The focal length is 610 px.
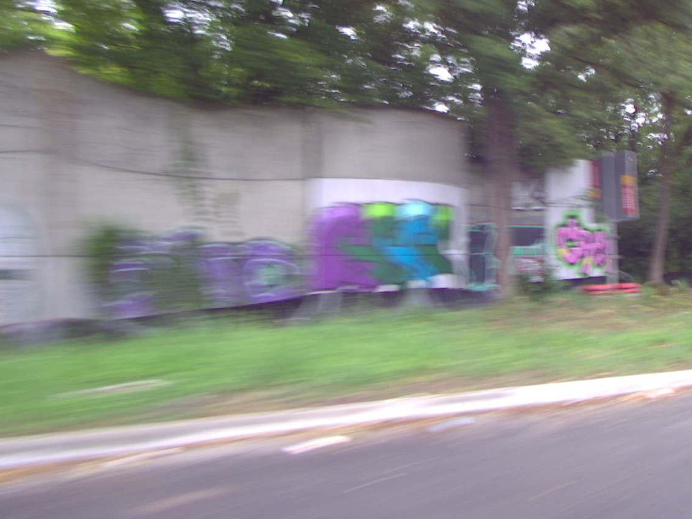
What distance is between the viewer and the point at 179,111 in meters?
12.5

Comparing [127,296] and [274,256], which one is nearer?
[127,296]

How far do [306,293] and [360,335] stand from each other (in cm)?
380

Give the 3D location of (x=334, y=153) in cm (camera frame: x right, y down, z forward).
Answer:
(-20, -205, 1242)

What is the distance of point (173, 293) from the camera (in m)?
12.4

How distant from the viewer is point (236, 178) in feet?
42.3

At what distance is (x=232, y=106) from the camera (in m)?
12.9

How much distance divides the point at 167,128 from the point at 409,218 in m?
5.03

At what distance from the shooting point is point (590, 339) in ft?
25.4

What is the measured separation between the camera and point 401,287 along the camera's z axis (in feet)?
41.5

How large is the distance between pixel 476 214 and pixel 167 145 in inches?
398

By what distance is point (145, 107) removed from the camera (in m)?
12.1

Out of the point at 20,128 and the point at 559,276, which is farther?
the point at 559,276

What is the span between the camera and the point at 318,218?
1256cm

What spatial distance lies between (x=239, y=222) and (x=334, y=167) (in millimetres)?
2239

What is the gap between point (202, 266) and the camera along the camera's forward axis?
12.7 metres

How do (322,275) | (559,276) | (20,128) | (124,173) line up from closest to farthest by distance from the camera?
(20,128)
(124,173)
(322,275)
(559,276)

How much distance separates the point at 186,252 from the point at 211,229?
647 mm

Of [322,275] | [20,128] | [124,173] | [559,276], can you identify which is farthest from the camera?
[559,276]

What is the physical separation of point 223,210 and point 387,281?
360 centimetres

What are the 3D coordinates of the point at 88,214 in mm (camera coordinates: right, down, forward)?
(-4293, -739, 11035)

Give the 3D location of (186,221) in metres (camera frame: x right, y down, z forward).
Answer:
(-3.08, -0.73, 12.58)
